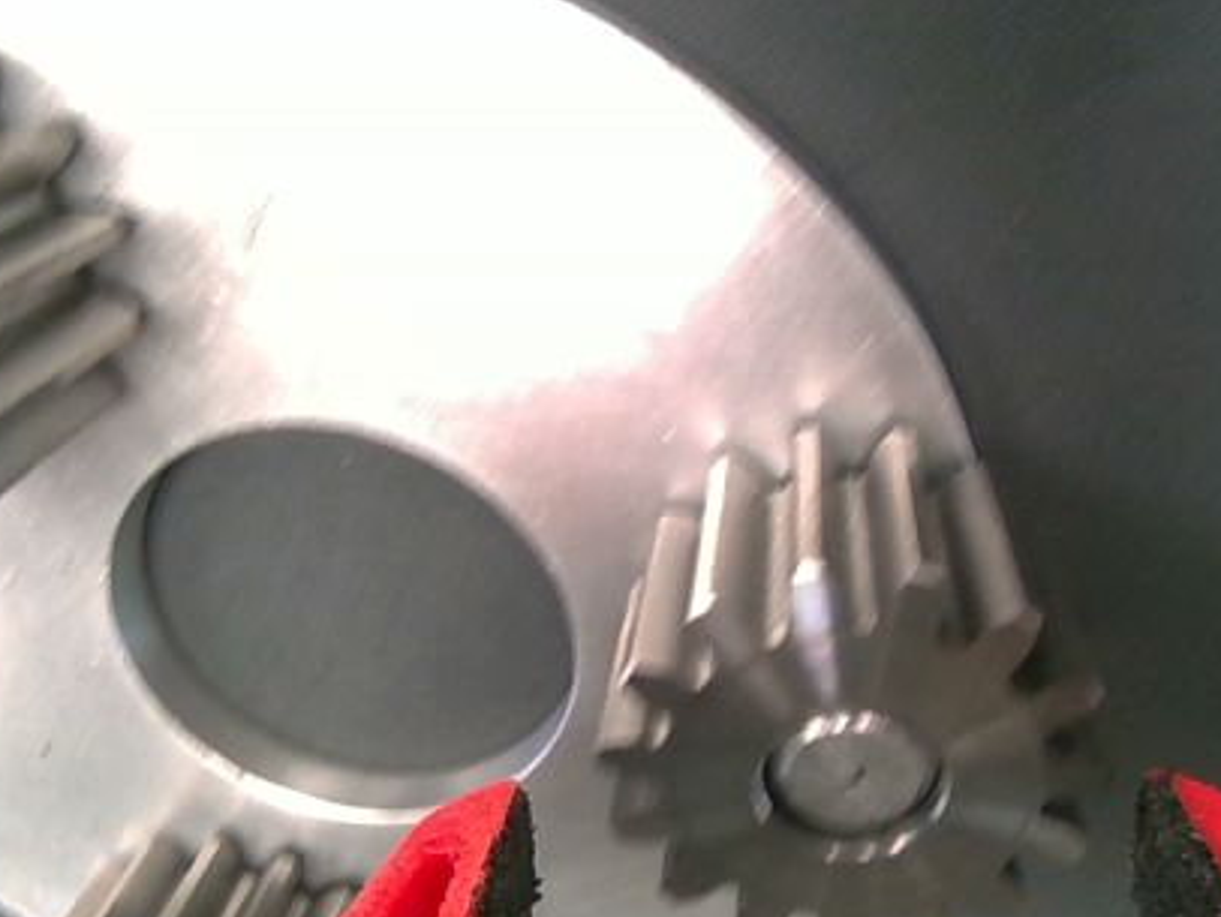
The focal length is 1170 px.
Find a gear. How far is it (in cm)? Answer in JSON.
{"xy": [828, 720], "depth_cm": 9.2}
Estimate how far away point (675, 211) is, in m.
0.099
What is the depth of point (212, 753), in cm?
13.1
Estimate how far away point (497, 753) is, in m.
0.136
